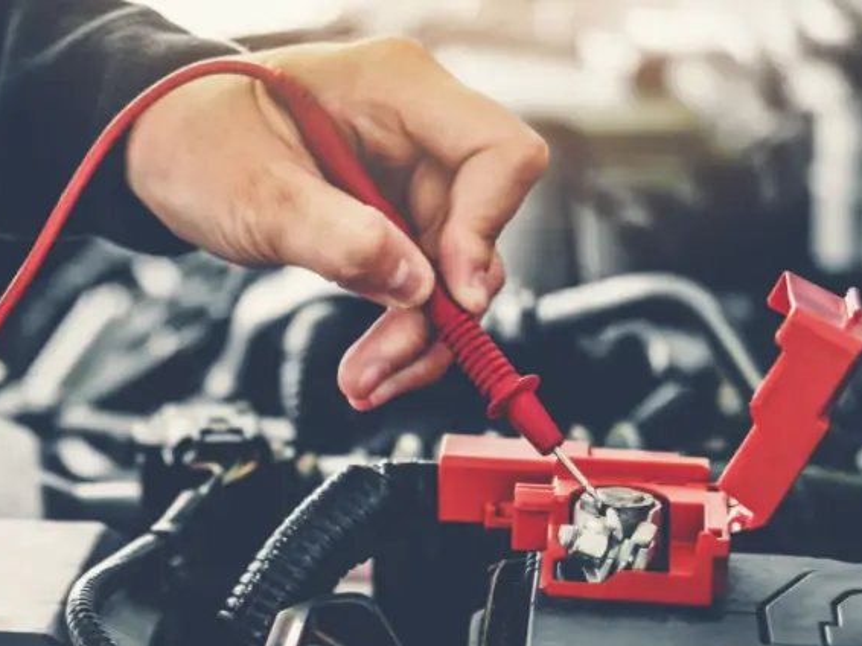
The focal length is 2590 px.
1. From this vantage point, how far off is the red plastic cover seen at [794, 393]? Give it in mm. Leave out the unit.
724
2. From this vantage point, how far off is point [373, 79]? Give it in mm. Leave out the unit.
841
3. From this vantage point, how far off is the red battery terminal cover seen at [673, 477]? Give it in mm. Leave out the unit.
746
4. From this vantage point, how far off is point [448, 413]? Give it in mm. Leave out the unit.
1033
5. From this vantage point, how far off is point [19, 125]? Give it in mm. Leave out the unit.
949
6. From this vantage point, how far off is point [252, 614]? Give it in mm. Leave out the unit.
737
